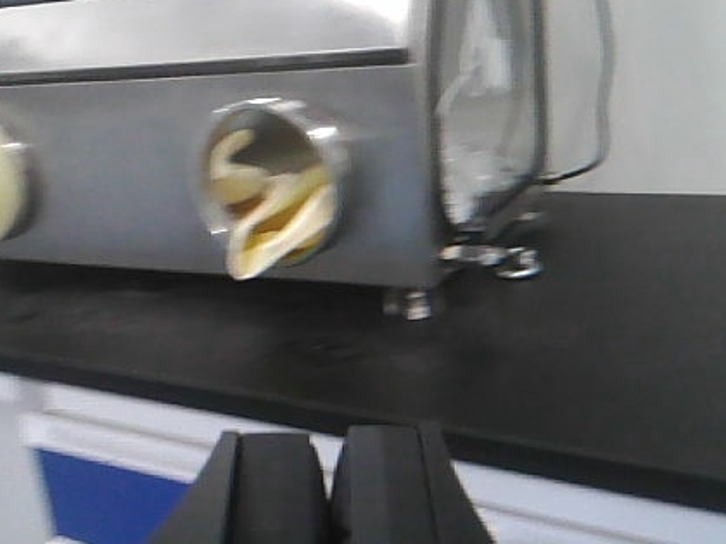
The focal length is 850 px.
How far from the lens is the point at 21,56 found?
822 millimetres

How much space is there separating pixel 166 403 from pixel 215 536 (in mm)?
600

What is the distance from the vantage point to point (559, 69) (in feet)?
3.82

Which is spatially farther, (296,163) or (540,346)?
(296,163)

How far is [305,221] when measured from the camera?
71.3 centimetres

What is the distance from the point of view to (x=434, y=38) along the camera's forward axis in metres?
0.69

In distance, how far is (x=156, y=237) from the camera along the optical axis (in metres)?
0.83

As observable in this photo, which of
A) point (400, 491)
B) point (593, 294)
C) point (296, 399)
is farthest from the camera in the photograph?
point (593, 294)

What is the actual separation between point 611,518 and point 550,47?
0.79 m

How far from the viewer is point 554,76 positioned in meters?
1.17

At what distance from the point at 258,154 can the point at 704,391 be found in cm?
40.3

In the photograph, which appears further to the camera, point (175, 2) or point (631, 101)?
point (631, 101)

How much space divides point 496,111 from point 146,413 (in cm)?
50.2

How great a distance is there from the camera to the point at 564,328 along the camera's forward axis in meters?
0.71

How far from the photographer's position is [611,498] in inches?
20.52

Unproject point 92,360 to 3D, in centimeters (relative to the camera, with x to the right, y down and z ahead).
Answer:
(-23.0, 7.5, 71.6)

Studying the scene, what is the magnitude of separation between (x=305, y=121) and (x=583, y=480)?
35.5 cm

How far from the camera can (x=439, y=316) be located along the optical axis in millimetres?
749

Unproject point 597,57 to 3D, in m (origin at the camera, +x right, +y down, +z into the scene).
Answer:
(0.307, -0.282, 1.137)

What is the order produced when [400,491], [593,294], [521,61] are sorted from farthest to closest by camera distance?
1. [521,61]
2. [593,294]
3. [400,491]

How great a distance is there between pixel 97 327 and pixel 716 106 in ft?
2.62

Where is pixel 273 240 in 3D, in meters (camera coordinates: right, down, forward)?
(-0.075, -0.026, 0.710)

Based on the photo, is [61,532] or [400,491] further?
[61,532]
